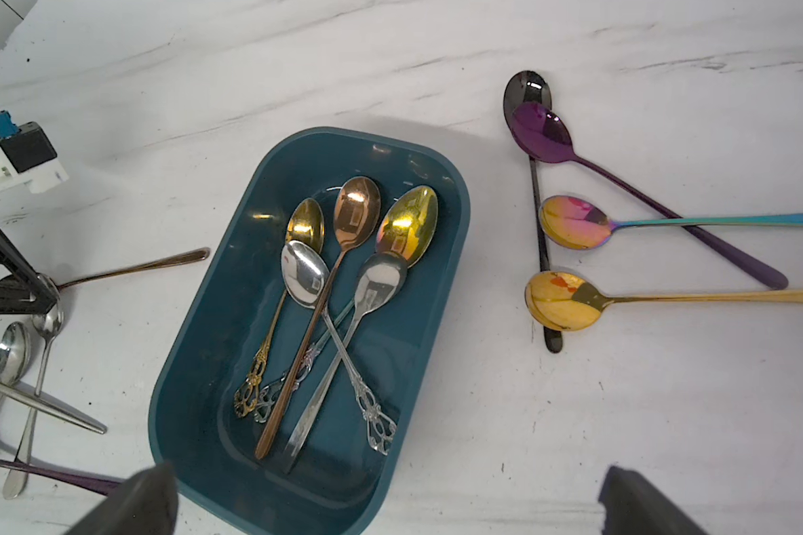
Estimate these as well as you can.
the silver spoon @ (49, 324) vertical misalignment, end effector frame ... down 6.3 inches
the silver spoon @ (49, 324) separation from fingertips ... 17.2 inches
